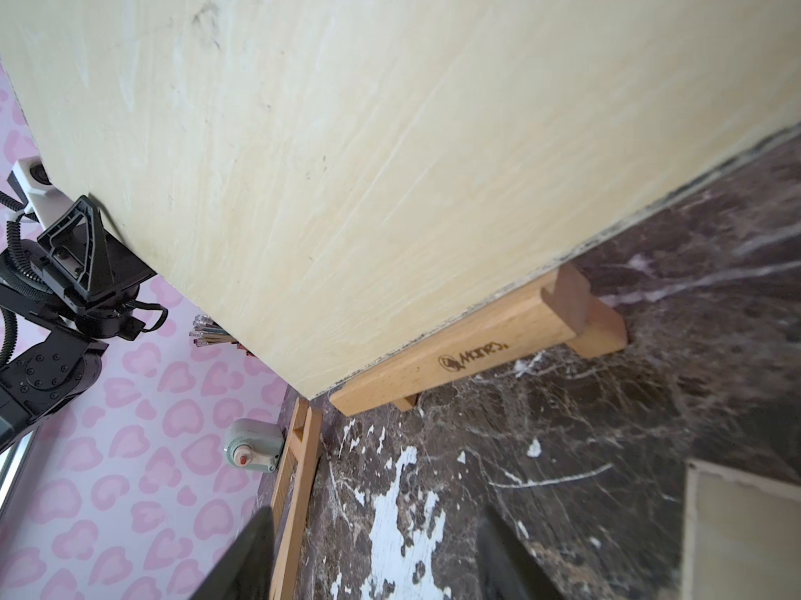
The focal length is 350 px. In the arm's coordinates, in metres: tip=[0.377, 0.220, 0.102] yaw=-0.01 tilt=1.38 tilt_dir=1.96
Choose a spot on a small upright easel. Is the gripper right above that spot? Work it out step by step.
Small upright easel: pixel (472, 341)
Going straight down, the gripper lands at: (613, 516)
Offset right in the image ≈ 0.001 m
Offset up in the image ≈ 0.054 m
Image right, in the arm's axes = (cos(yaw), sin(yaw)) = (cos(-0.01), sin(-0.01)) = (1.000, -0.010)
Image up, in the arm's axes = (-sin(yaw), cos(yaw)) = (0.010, 1.000)
Move = offset right × image right + offset up × image up = 0.001 × (1.000, -0.010) + 0.054 × (0.010, 1.000) = (0.002, 0.054) m
Target = tip + move = (0.377, 0.220) + (0.002, 0.054) = (0.379, 0.274) m
Length of the move = √(0.002² + 0.054²) = 0.054 m
Lined up (within 0.02 m)? 0.054 ≥ 0.02, so no
